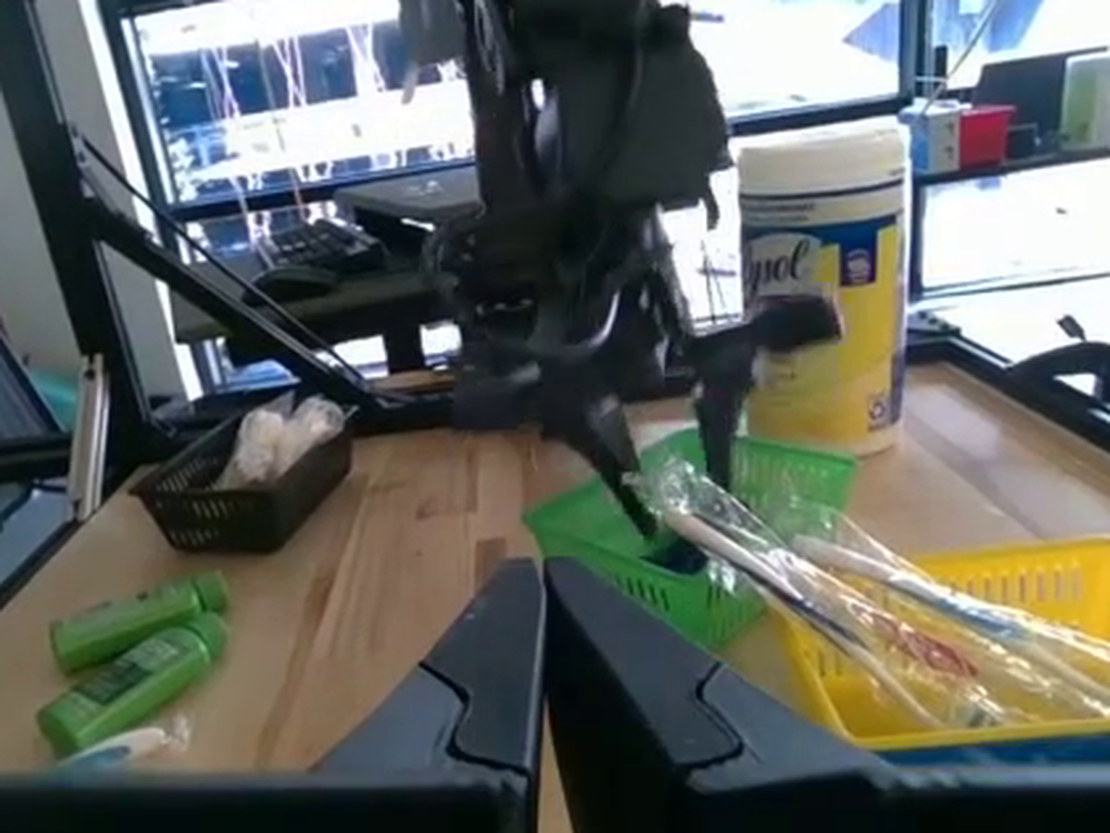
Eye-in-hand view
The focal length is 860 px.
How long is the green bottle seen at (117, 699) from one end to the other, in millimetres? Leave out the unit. 100
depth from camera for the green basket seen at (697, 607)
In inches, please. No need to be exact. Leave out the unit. 15
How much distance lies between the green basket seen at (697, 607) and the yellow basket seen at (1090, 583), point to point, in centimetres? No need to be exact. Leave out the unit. 16
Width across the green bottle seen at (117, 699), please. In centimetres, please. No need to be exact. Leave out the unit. 3
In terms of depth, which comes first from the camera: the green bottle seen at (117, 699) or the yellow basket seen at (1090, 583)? yellow basket
